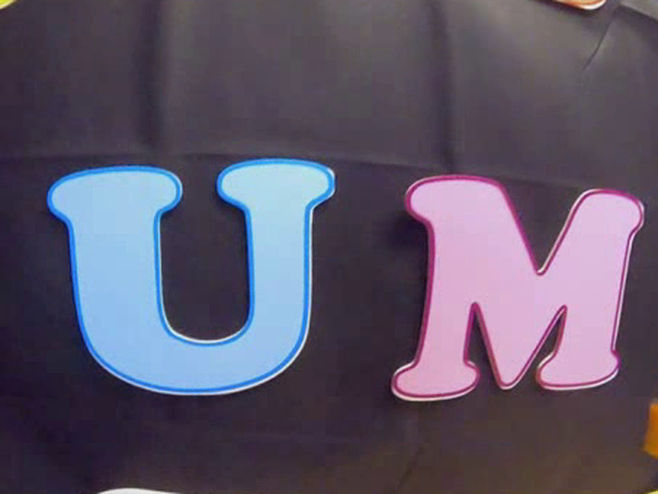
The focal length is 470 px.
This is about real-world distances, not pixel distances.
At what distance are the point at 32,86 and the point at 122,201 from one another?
0.733ft

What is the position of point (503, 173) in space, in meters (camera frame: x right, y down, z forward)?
(0.224, -0.109, 0.561)

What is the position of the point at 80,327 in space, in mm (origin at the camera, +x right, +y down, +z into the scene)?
(-312, 111, 518)

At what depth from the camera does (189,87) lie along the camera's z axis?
1.686 feet

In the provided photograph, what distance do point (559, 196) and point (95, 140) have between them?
0.594m

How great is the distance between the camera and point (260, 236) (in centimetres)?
53.4

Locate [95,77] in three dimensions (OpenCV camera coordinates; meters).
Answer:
(-0.274, -0.251, 0.493)

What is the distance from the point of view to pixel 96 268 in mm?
511

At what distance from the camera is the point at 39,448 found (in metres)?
0.537

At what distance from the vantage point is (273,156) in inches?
20.95

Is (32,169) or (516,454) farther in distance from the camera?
(516,454)

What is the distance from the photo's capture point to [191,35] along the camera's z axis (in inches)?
20.09

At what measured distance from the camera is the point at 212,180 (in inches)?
20.65

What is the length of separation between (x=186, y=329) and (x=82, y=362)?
159mm

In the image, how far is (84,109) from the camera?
49.4 cm

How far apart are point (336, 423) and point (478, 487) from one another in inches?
11.50

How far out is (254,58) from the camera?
1.717 feet

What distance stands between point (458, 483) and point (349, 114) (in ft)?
2.025

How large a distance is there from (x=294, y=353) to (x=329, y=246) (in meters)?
0.154
